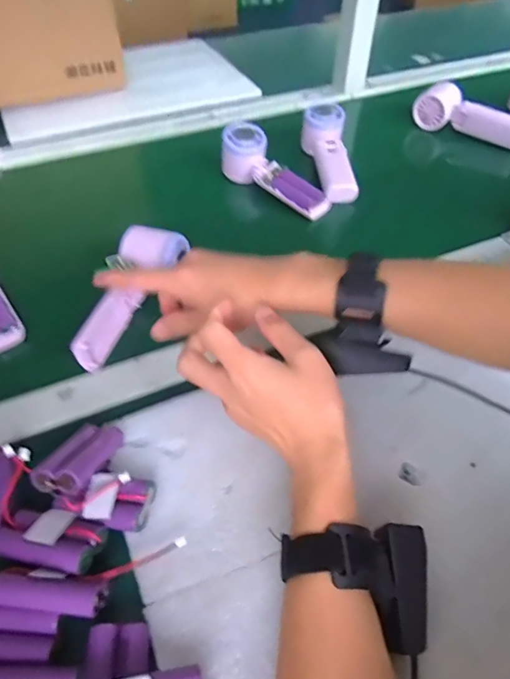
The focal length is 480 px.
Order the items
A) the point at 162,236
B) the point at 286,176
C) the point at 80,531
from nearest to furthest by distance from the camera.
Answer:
the point at 80,531 → the point at 162,236 → the point at 286,176

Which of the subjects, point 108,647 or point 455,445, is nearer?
point 108,647

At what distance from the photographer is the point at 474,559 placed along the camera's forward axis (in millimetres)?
328

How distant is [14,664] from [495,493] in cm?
34.0

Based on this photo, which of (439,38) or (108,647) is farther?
(439,38)

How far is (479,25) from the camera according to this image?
1.196m

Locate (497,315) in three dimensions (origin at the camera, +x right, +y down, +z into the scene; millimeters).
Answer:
(163, -16, 319)

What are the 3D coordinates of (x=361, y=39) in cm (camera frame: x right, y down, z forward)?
(16.8, -47.3, 75.0)

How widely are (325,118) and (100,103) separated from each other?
14.53 inches

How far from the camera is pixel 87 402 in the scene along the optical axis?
16.07 inches

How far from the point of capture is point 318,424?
1.013 feet

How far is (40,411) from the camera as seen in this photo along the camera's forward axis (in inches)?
15.67

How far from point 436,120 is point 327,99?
182 millimetres

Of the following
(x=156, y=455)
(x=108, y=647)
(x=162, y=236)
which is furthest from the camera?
(x=162, y=236)

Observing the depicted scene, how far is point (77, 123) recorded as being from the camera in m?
0.734

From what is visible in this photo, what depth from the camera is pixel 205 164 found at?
703mm

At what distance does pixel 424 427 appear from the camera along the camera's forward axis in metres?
0.390

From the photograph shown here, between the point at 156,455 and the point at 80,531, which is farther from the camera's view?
the point at 156,455

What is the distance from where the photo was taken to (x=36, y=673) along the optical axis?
270 millimetres

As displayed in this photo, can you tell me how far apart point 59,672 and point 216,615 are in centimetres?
9.3

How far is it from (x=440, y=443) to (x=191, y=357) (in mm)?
211

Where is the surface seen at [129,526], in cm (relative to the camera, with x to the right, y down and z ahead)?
(-8.6, 12.8, 32.8)

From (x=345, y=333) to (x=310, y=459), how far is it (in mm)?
107
